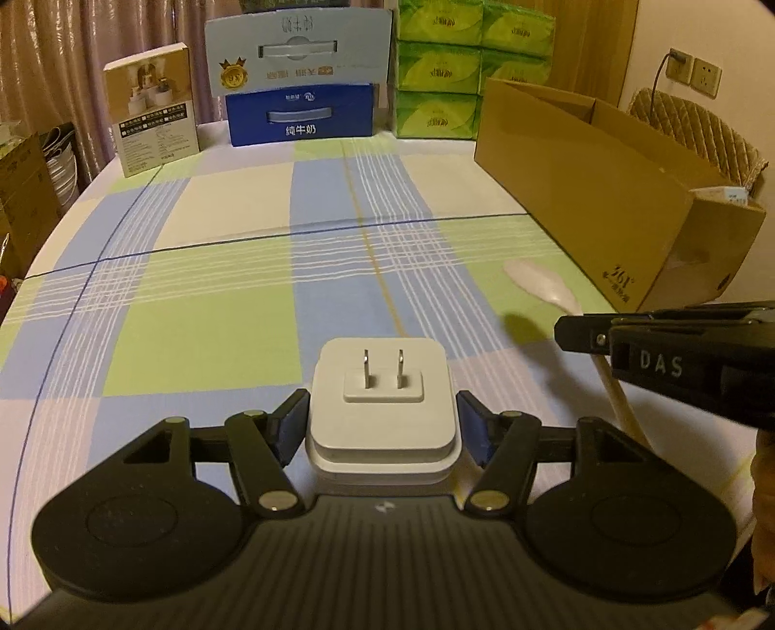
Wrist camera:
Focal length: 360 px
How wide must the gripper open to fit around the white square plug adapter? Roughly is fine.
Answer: 2 inches
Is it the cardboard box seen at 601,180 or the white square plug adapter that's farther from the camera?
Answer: the cardboard box
